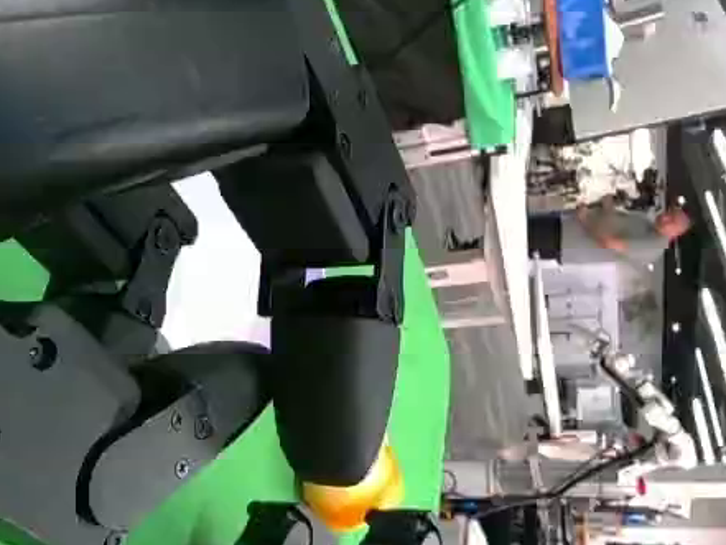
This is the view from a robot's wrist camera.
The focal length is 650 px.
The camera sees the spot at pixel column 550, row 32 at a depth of 1.13 metres.
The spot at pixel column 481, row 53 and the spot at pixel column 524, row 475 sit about 2.24 metres from each other.
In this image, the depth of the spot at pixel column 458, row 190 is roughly 4.82 metres.
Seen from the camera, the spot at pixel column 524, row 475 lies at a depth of 2.84 metres.
